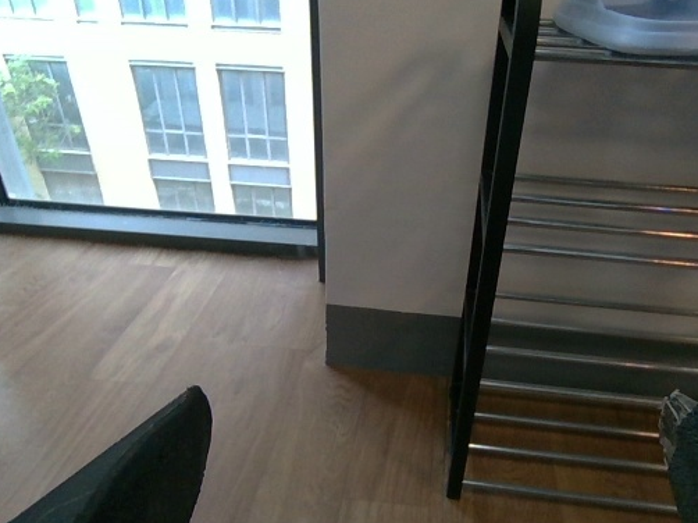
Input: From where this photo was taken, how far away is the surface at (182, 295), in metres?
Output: approximately 1.111 m
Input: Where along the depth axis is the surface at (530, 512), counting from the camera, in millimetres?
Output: approximately 649 mm
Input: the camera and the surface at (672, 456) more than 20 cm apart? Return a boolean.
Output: false
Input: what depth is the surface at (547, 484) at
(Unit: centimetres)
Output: approximately 67.7 cm
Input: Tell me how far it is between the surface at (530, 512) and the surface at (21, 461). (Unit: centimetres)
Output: approximately 66.6 cm
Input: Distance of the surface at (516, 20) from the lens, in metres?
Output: approximately 0.407 m
